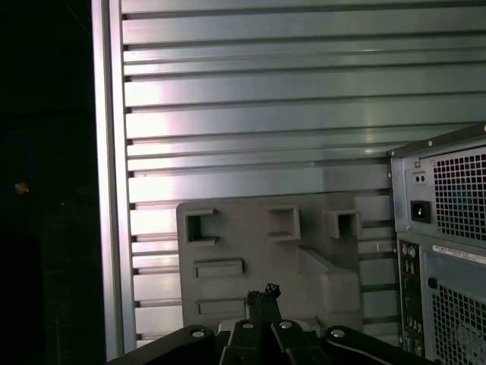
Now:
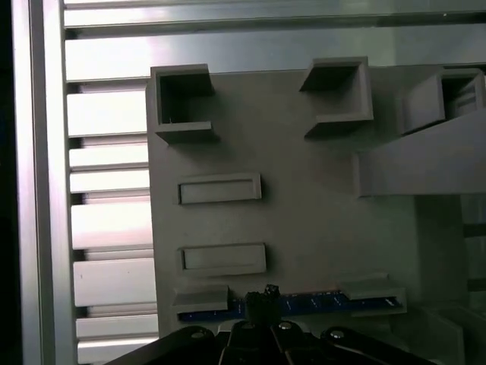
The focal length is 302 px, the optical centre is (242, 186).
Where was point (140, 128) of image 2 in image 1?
[172, 230]
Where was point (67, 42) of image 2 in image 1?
[129, 179]
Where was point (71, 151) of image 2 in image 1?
[132, 244]
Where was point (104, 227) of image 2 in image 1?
[152, 288]
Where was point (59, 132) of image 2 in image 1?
[125, 233]
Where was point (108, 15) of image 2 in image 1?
[153, 162]
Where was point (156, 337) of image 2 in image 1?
hidden
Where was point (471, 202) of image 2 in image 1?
[367, 272]
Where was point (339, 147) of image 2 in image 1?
[288, 243]
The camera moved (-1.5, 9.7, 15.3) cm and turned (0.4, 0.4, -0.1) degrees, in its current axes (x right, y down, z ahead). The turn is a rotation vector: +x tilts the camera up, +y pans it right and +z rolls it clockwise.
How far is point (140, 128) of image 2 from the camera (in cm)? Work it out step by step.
Match in image 1: (172, 230)
Lens distortion: small
With the camera's turn undone = (172, 230) rotated by (-0.4, -0.4, 0.1) degrees = (170, 232)
Shift in y = 232 - 128 = 104 px
Pixels from centre = 232 - 186 = 46 px
Depth = (focal length * move down - pixels from centre * move ahead) / shift = (302 * 9.7 - 46 * 15.3) / 104 = (2929.4 - 703.8) / 104 = 2225.6 / 104 = 21.4 cm
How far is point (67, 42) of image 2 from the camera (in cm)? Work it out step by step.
Match in image 1: (129, 179)
Lens distortion: small
With the camera's turn undone = (129, 179) rotated by (-0.4, -0.4, 0.1) degrees = (127, 181)
Shift in y = 181 - 42 = 139 px
Pixels from centre = 181 - 186 = -5 px
Depth = (focal length * move down - pixels from centre * move ahead) / shift = (302 * 9.7 - (-5) * 15.3) / 139 = (2929.4 - (-76.5)) / 139 = 3005.9 / 139 = 21.6 cm
